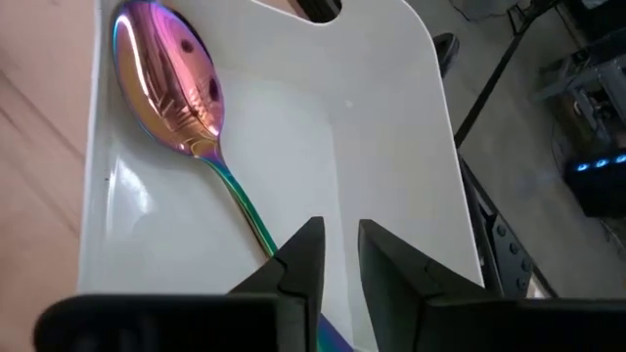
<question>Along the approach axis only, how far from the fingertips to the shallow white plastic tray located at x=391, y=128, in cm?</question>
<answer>6.7 centimeters.</answer>
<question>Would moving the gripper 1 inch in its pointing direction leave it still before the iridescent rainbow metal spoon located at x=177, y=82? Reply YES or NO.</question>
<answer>YES.</answer>
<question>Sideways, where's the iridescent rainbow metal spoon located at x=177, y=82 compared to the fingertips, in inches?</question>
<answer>Left: 2.6 inches.</answer>
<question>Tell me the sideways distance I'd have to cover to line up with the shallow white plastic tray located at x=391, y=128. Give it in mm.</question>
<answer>Right: 30 millimeters.</answer>
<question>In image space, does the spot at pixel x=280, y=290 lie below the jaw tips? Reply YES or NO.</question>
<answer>YES.</answer>
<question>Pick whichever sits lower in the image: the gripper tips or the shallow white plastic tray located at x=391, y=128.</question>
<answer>The gripper tips.</answer>
